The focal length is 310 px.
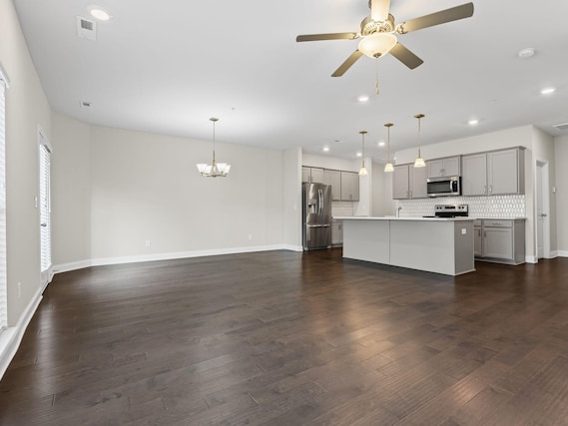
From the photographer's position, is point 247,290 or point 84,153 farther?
point 84,153

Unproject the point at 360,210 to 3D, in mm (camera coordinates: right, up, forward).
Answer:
(2400, 93, 9733)

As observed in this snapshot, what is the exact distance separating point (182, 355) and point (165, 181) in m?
5.06

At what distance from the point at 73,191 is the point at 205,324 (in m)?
4.24

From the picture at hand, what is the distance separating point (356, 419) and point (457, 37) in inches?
131

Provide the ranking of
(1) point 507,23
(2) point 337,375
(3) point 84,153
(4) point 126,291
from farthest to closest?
(3) point 84,153 → (4) point 126,291 → (1) point 507,23 → (2) point 337,375

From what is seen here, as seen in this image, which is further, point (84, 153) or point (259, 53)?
point (84, 153)

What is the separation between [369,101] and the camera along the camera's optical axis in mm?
4692

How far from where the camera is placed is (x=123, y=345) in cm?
234

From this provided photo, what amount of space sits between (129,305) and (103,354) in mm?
1211

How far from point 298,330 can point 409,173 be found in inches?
245

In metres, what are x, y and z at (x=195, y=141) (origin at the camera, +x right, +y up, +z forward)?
(-2.03, 1.64, 7.02)

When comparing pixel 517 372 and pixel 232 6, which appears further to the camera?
pixel 232 6

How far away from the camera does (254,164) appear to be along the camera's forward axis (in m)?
7.92

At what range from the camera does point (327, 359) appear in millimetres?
2122

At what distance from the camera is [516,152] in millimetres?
5963

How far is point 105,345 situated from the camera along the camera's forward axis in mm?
2341

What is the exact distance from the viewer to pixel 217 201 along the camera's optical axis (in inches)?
288

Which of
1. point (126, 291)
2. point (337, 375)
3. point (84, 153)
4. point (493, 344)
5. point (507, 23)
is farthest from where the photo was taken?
point (84, 153)

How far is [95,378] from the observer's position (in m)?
1.87

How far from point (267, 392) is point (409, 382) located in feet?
2.78

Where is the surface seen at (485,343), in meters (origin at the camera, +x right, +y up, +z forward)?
(1.53, -1.00, 2.38)

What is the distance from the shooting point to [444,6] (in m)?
2.56
